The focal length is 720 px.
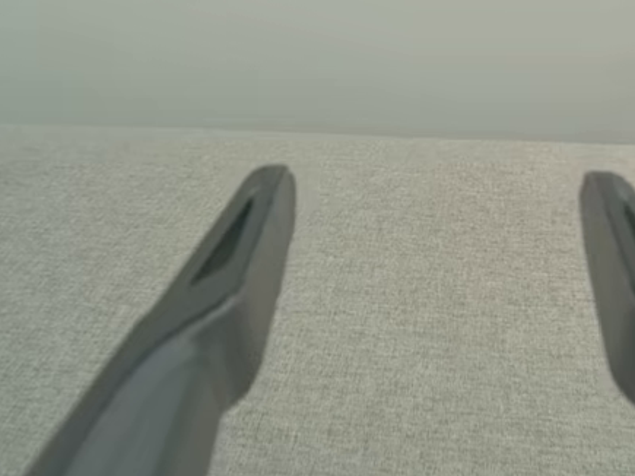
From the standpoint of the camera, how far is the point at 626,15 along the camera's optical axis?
0.580 m

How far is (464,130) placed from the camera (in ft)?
2.289

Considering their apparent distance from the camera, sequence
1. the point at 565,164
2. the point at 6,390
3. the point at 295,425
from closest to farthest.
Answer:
the point at 295,425, the point at 6,390, the point at 565,164

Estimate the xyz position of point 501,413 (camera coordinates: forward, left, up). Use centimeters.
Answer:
(28.4, -7.2, -6.7)

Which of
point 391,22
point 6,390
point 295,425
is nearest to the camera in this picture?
point 295,425

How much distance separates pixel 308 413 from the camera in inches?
11.63

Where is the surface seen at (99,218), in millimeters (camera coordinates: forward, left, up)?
(423, 120, 13)

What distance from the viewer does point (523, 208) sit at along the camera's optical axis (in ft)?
1.291

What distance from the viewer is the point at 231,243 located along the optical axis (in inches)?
3.87

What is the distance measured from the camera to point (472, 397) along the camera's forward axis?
29.2 cm

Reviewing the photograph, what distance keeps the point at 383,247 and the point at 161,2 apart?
451 millimetres

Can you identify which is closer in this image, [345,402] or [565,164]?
[345,402]

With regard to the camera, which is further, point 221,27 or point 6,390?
point 221,27

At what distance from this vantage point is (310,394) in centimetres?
30.3

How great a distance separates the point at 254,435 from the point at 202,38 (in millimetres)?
518

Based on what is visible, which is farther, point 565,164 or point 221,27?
point 221,27

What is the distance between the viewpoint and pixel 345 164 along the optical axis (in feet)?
1.487

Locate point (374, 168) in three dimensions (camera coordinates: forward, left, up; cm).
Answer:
(44.7, -3.6, 4.3)

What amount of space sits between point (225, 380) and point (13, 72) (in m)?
0.827

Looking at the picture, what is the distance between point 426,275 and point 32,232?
0.714 feet

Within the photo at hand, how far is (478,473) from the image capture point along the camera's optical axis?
26.7cm

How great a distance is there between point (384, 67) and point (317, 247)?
0.352 metres

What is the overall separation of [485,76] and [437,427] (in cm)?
44.8
